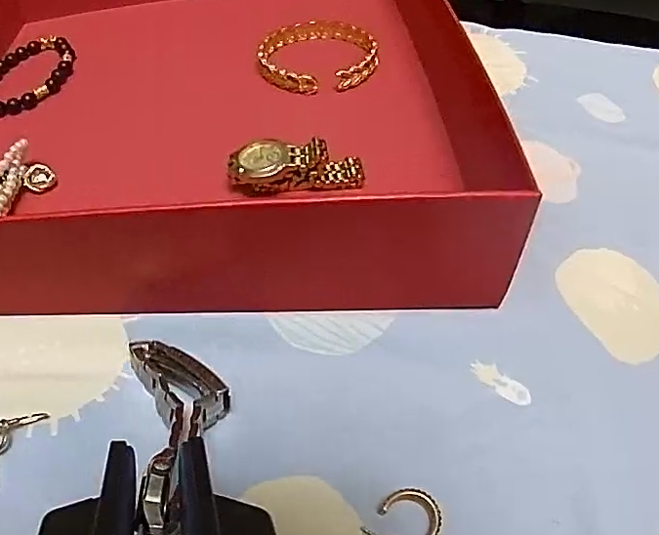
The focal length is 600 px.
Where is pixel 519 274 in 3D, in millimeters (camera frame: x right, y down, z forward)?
(66, 2, 200)

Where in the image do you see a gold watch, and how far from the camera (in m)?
(291,164), 0.215 m

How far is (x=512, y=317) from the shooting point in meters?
0.189

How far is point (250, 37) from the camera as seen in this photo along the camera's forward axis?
0.984 ft

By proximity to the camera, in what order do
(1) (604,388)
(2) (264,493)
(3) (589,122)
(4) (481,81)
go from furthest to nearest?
1. (3) (589,122)
2. (4) (481,81)
3. (1) (604,388)
4. (2) (264,493)

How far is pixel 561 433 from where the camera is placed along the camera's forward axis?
0.164 meters

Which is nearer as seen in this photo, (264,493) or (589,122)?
(264,493)

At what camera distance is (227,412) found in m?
0.166

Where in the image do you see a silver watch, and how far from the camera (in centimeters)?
(179,375), 16.4 centimeters

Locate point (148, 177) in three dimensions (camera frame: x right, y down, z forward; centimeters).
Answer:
(-7.1, -3.7, 23.2)

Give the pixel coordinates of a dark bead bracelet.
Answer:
[26, 76]

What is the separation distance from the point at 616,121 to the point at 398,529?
0.212 m

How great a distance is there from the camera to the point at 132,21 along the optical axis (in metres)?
0.319

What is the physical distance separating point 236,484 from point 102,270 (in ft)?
0.242

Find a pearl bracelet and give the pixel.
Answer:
(3, 180)

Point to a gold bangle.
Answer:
(315, 58)

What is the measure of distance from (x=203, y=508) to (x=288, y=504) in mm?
63

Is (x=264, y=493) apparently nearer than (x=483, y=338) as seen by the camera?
Yes

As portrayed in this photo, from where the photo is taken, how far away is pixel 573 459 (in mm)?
159

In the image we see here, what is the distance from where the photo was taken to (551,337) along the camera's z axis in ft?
0.605

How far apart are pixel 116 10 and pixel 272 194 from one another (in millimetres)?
200

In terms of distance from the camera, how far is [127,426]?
163 mm

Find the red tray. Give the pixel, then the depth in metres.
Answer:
(154,272), 0.171 metres
